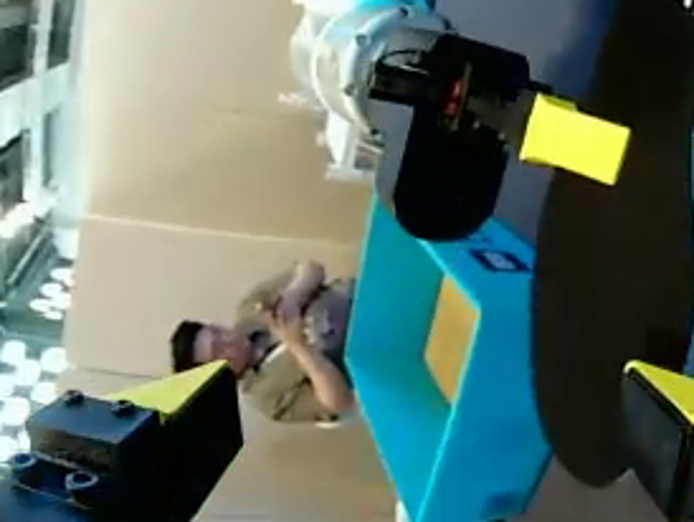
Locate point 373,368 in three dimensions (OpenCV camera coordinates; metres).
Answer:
(0.039, 0.174, 0.855)

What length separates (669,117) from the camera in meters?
0.15

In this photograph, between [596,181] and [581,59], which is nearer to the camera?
[596,181]

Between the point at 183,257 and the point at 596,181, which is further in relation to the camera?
the point at 183,257

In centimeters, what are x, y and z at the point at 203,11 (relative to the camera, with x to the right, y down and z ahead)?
(-65.0, -103.5, 207.1)

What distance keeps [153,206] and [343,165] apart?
3.921 feet

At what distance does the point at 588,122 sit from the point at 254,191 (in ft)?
8.20

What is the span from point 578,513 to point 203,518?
1.66 m

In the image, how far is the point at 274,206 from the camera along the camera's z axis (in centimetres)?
265.1

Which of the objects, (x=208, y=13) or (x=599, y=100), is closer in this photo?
(x=599, y=100)

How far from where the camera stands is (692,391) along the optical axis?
3.24 inches

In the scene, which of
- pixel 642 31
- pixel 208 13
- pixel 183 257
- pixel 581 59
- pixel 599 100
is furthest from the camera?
pixel 183 257

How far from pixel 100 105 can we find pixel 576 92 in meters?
2.29

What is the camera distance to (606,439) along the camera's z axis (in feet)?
0.59

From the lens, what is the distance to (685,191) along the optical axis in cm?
14.3

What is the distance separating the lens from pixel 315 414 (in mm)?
1852

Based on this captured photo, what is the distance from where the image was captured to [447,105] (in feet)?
0.81

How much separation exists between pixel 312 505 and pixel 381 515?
264 mm

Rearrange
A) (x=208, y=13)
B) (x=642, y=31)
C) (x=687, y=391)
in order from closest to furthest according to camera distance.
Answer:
(x=687, y=391)
(x=642, y=31)
(x=208, y=13)

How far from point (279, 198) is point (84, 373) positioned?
1.30 metres

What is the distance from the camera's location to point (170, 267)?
2587mm

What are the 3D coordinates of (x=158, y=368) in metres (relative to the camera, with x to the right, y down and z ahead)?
(-0.886, 0.522, 2.377)

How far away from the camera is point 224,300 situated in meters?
2.57
